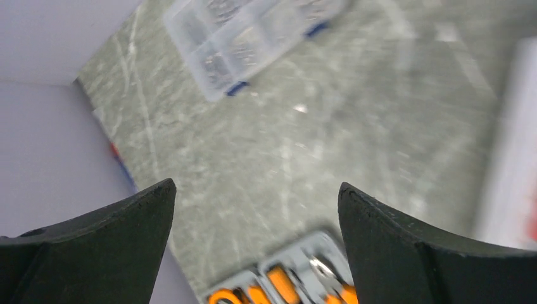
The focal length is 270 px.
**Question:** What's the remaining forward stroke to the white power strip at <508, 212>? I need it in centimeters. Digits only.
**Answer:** 3.5

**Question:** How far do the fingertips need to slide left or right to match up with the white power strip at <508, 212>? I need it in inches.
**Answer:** 8.8 to the right

